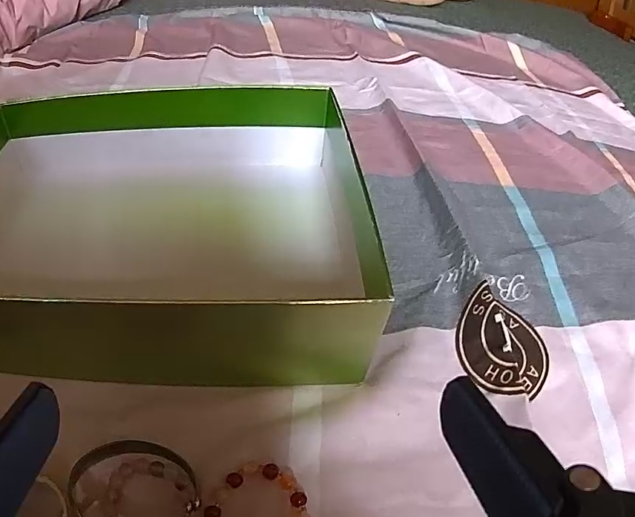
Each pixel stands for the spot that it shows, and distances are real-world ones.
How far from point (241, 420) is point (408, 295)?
13.4 centimetres

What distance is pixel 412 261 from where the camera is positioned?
315mm

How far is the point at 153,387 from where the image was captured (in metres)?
0.23

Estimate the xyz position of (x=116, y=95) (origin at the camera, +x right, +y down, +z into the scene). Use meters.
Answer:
(-0.151, -0.127, 0.312)

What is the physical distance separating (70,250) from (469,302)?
0.897 ft

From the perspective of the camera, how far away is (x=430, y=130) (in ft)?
1.48

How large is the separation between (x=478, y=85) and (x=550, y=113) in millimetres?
109

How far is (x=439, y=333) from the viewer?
27.4 cm

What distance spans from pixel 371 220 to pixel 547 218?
227mm

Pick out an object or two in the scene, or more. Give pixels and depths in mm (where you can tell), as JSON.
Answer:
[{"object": "empty green box", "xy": [141, 341], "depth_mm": 199}, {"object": "metal bangle", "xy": [133, 492]}]

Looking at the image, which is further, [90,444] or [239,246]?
[239,246]

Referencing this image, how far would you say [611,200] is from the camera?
395 mm

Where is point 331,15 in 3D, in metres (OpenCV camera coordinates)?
(0.035, -0.404, 0.692)

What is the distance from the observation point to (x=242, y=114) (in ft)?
1.11

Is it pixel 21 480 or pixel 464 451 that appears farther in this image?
pixel 464 451

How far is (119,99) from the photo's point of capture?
1.029ft

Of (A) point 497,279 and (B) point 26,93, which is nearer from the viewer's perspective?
(A) point 497,279

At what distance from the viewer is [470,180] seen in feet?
1.30
